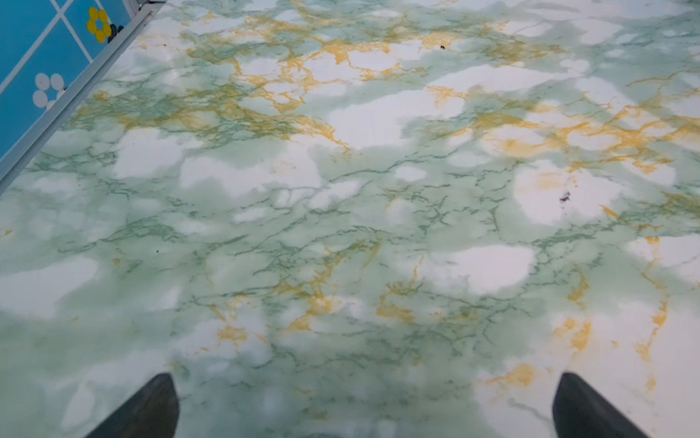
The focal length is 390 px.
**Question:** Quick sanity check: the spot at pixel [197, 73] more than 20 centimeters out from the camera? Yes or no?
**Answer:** Yes.

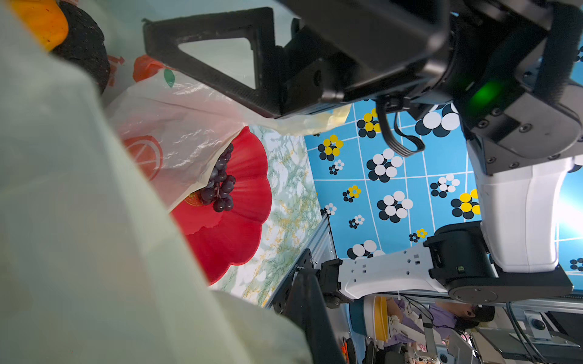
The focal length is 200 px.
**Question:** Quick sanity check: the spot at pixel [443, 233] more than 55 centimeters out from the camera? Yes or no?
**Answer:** No.

